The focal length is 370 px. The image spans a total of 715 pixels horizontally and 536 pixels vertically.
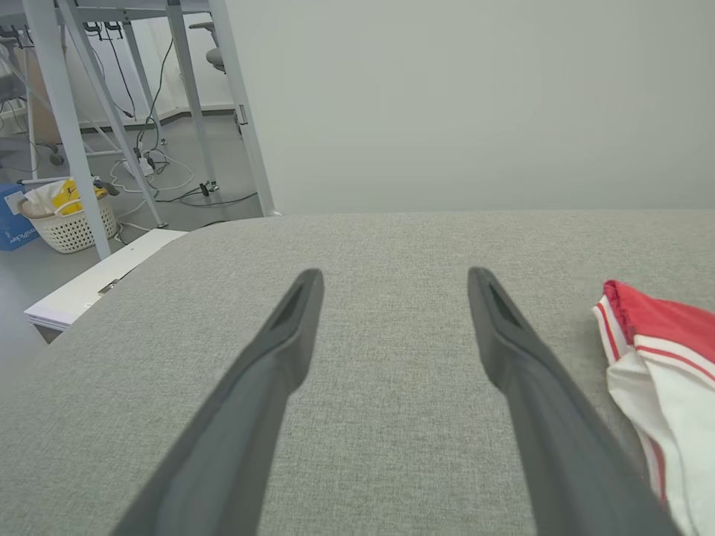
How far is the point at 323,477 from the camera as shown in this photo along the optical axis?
200mm

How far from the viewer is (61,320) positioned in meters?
0.696

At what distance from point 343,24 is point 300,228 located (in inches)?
13.62

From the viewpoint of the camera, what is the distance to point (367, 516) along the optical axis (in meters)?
0.183

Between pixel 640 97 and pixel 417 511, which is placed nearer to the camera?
pixel 417 511

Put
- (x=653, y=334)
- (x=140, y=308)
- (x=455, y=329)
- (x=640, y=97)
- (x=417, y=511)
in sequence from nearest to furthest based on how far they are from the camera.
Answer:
(x=417, y=511) → (x=653, y=334) → (x=455, y=329) → (x=140, y=308) → (x=640, y=97)

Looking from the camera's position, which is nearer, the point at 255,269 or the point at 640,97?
the point at 255,269

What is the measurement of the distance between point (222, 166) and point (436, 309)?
6.194 feet

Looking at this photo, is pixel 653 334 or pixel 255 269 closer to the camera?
pixel 653 334

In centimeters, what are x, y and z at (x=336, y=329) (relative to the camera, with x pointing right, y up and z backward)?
(-1.6, -4.7, -28.4)

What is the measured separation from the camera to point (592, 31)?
18.85 inches

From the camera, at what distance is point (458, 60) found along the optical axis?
540mm

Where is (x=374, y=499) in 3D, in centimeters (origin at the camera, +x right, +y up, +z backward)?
(0.9, -11.9, -18.8)

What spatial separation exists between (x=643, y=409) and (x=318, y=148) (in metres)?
0.615

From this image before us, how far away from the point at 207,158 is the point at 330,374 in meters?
1.607

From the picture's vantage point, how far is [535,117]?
562 mm

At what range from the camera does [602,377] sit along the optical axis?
0.218 metres

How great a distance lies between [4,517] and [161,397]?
3.90 inches

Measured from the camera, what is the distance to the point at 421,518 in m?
0.178

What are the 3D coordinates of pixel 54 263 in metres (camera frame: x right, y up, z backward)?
(-1.049, 0.017, -1.294)

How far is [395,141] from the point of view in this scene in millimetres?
634

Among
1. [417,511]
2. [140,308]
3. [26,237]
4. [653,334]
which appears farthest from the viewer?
[26,237]

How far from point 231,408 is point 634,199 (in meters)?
0.758
